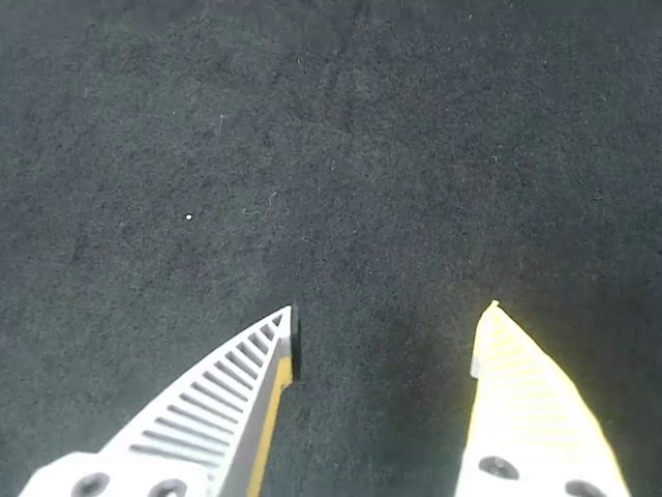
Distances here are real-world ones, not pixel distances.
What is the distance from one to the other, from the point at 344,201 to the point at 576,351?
108 millimetres

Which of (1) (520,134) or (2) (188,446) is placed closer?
(2) (188,446)

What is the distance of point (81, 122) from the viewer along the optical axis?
0.21 metres

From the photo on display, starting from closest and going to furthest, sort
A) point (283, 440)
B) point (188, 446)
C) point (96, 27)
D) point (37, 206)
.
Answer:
point (188, 446) < point (283, 440) < point (37, 206) < point (96, 27)

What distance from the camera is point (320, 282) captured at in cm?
18.9

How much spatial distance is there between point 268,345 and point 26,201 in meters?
0.15

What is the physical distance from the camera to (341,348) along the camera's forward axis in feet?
0.60

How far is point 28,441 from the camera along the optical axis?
0.17 m

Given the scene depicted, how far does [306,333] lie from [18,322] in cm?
11.2

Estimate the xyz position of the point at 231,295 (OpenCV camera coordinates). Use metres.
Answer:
(-0.035, 0.021, 0.187)

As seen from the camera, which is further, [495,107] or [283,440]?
[495,107]

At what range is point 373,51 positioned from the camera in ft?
0.72

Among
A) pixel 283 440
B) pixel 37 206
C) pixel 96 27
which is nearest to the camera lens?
pixel 283 440

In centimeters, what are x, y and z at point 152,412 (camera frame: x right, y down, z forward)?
(-3.1, 3.1, 8.7)

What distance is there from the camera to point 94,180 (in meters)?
0.20

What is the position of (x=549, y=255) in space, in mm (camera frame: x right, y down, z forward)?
(94, 5, 194)

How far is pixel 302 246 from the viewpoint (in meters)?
0.19

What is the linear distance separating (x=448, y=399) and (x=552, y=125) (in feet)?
0.42

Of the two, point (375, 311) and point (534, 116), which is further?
point (534, 116)

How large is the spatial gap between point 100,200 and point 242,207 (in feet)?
0.19

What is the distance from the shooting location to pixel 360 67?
0.22 meters

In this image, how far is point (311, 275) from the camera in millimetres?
190
